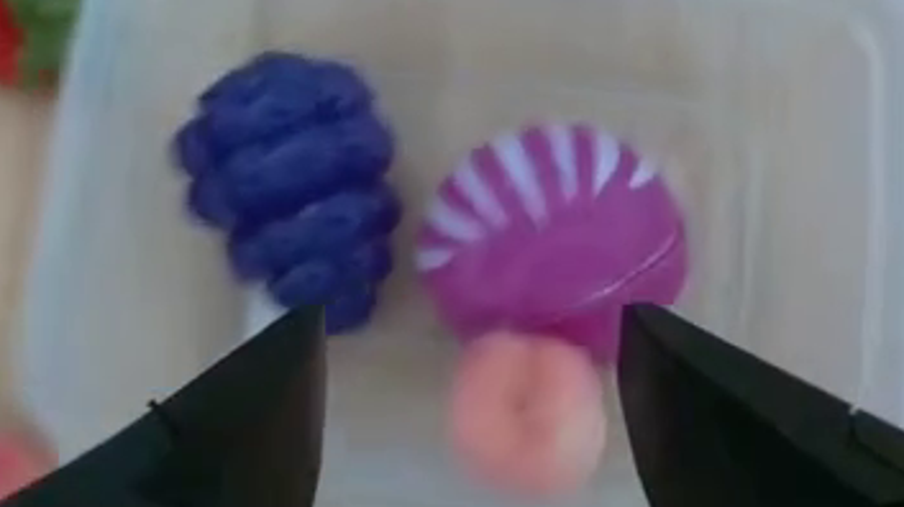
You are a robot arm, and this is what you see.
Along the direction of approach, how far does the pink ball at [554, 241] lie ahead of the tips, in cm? 4.8
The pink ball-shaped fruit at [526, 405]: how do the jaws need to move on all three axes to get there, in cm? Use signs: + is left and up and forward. -1.5, -3.4, 3.3
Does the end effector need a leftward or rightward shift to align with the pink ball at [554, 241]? right
